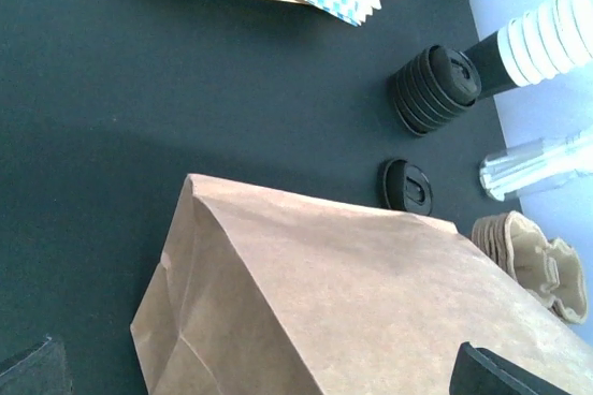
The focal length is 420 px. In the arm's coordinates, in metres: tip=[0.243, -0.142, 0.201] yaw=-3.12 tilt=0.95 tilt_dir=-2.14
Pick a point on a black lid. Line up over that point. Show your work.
Black lid: at (406, 190)
Where the gripper would land: (56, 356)
Gap right in the image ≈ 0.326 m
Gap up in the image ≈ 0.175 m
Image right, in the arm's axes = (cos(yaw), sin(yaw)) = (cos(-3.12), sin(-3.12)) = (-1.000, -0.022)
Image up, in the arm's axes = (-sin(yaw), cos(yaw)) = (0.022, -1.000)
Move = gap right · image right + gap up · image up = 0.326 · (-1.000, -0.022) + 0.175 · (0.022, -1.000) = (-0.322, -0.182) m
New position = tip + move = (0.243, -0.142) + (-0.322, -0.182) = (-0.079, -0.324) m
Distance to move = √((-0.322)² + (-0.182)²) = 0.370 m
Lined up before moving (within 0.02 m)? 0.370 ≥ 0.02, so no
